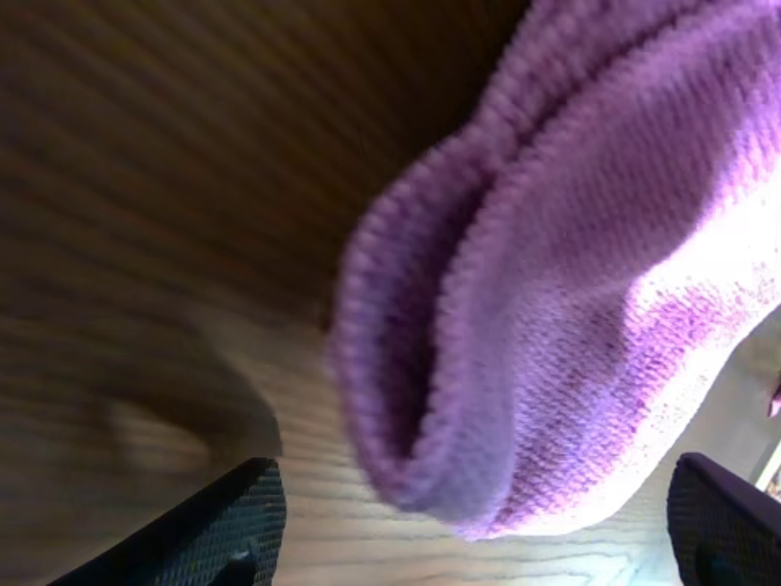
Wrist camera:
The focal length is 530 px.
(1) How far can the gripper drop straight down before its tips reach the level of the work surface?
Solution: 1.2 inches
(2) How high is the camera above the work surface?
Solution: 2.9 inches
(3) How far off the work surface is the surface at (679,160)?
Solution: 1.5 inches
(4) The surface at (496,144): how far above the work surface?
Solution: 1.0 inches
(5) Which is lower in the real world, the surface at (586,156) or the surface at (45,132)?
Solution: The surface at (45,132)
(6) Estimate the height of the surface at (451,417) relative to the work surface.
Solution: 1.6 inches
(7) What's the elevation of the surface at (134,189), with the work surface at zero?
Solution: 0.0 inches
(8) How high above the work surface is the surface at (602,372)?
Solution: 1.4 inches
